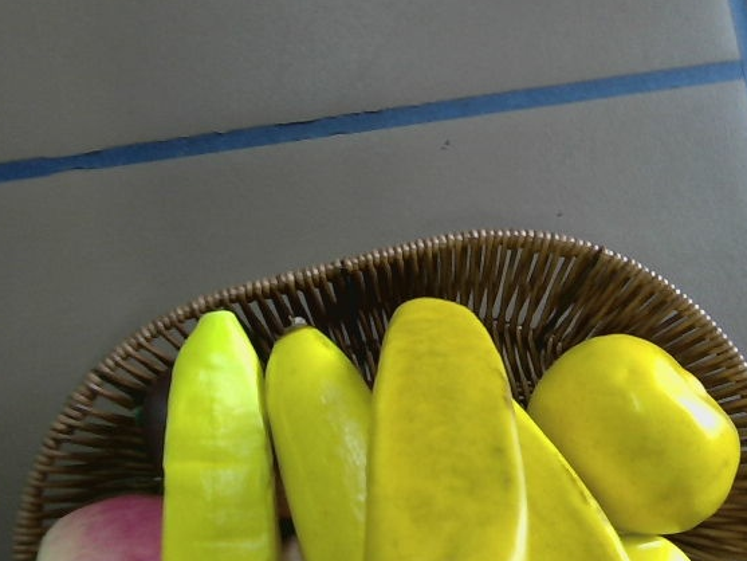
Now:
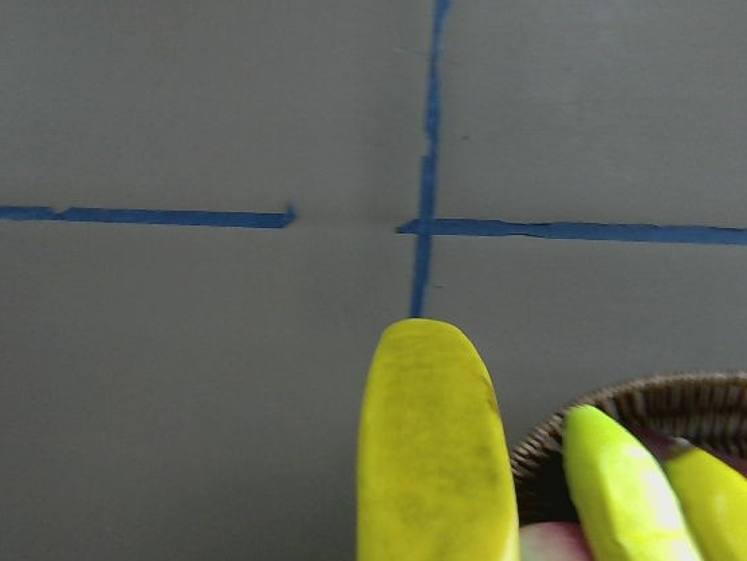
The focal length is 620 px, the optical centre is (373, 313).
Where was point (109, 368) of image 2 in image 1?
out of view
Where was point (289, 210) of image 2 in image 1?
out of view
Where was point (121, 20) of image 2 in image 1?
out of view
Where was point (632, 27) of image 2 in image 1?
out of view
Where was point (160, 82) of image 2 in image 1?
out of view
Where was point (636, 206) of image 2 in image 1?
[96, 132]
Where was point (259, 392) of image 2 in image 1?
out of view
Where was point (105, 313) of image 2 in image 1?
out of view
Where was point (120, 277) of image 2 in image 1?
out of view
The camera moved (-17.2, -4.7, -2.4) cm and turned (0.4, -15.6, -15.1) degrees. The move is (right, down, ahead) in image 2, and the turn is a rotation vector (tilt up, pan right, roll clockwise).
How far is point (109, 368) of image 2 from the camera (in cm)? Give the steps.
Same point in image 1: out of view, so can't triangulate
Depth ≈ 42.1 cm
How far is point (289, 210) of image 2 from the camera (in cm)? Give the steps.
Same point in image 1: out of view, so can't triangulate
Depth ≈ 40.5 cm
